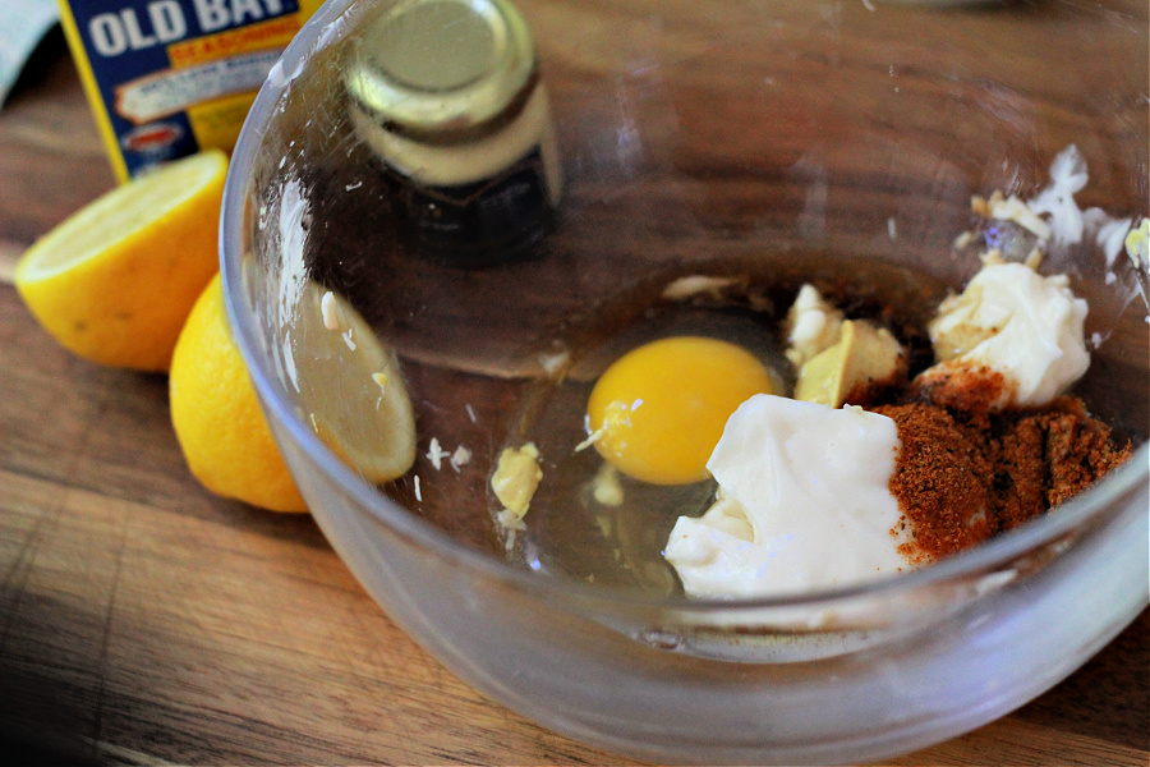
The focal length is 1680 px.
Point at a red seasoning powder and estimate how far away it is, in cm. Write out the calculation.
Location: (989, 468)
Edges: (892, 494), (1127, 445)
Apparent span = sqrt((1127 - 892)^2 + (494 - 445)^2) = 240 px
Real span ≈ 4.9 cm
Distance = focal length * real span / apparent span = 1680 * 4.9 / 240 = 34.3 cm
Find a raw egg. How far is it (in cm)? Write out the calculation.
Location: (671, 405)
Edges: (597, 449), (753, 357)
Apparent span = sqrt((753 - 597)^2 + (449 - 357)^2) = 181 px
Real span ≈ 4.1 cm
Distance = focal length * real span / apparent span = 1680 * 4.1 / 181 = 38.1 cm
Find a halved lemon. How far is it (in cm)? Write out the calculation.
Location: (128, 265)
Edges: (59, 341), (225, 157)
Apparent span = sqrt((225 - 59)^2 + (341 - 157)^2) = 248 px
Real span ≈ 5.8 cm
Distance = focal length * real span / apparent span = 1680 * 5.8 / 248 = 39.3 cm
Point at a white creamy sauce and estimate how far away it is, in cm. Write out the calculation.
Location: (792, 504)
Edges: (680, 578), (897, 435)
Apparent span = sqrt((897 - 680)^2 + (578 - 435)^2) = 260 px
Real span ≈ 5.2 cm
Distance = focal length * real span / apparent span = 1680 * 5.2 / 260 = 33.6 cm
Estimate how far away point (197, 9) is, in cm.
41.5
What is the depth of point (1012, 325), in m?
0.37
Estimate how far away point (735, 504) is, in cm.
34.2
